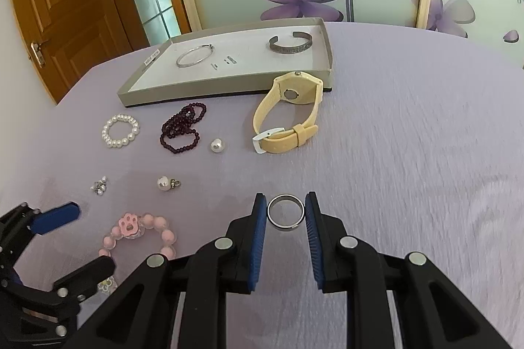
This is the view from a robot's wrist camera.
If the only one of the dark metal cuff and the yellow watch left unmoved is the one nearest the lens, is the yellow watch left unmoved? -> yes
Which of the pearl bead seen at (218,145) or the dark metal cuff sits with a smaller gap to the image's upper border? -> the dark metal cuff
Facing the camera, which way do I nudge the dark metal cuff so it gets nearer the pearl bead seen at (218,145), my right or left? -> right
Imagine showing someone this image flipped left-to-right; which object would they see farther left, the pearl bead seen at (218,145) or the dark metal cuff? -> the dark metal cuff
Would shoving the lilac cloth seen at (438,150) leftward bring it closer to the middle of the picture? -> yes
